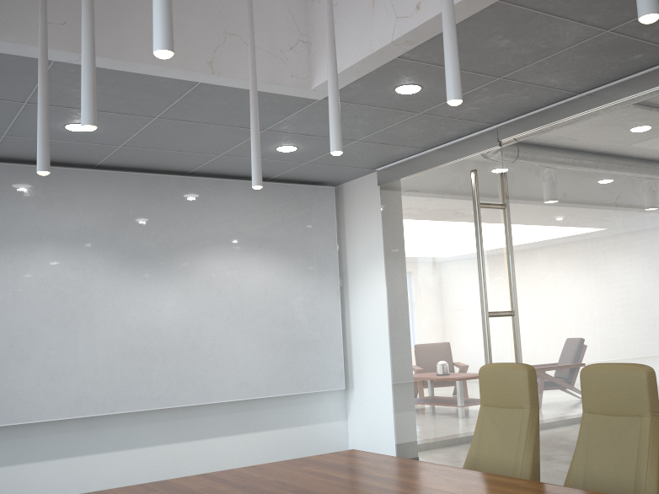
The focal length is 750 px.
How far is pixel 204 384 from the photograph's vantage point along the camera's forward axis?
26.6 feet

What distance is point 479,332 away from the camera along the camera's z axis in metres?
7.17

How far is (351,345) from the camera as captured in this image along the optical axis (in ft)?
30.0

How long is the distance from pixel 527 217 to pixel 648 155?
51.8 inches

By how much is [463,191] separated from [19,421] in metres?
4.75

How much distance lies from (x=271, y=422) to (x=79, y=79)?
4.76 m

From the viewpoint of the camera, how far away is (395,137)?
727cm

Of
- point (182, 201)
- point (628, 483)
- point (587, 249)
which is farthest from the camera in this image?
point (182, 201)

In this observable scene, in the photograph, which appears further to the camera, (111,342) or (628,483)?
(111,342)

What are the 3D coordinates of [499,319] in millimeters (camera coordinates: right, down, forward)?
(1594, 684, 6951)

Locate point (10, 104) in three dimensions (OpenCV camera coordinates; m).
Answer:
(-2.42, -1.08, 5.79)

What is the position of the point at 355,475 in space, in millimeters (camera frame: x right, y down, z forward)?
(137, 1203, 3960)

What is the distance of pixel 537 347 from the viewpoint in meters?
6.54

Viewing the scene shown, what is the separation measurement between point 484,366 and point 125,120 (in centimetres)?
364

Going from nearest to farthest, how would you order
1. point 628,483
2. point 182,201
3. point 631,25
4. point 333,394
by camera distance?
point 628,483, point 631,25, point 182,201, point 333,394

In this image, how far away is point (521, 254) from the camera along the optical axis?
6722 millimetres

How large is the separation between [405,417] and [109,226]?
3739mm

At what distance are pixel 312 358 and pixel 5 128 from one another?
13.7 feet

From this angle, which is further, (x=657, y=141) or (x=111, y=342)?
(x=111, y=342)

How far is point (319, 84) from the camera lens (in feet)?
18.3

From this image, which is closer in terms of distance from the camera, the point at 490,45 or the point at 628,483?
the point at 628,483

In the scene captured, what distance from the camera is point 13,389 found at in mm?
7131

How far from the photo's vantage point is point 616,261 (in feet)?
19.2
